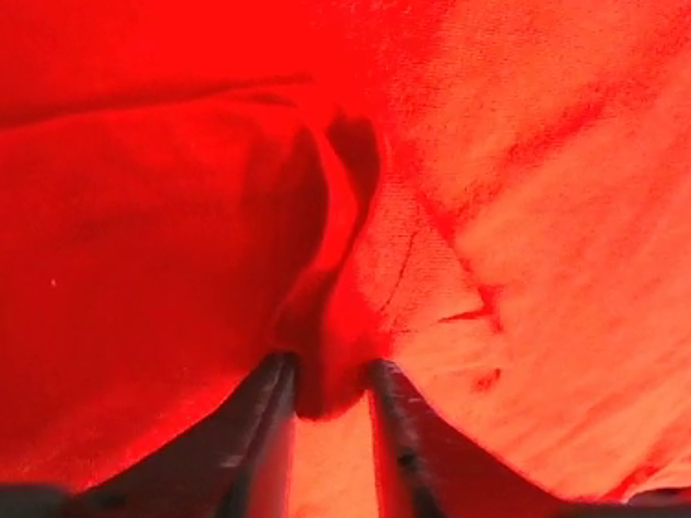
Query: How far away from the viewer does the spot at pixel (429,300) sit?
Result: 0.164 m
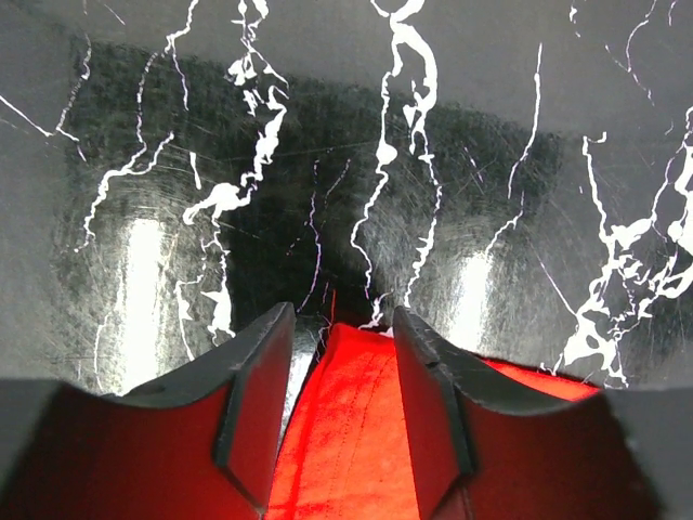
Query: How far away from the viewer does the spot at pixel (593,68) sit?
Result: 0.155 m
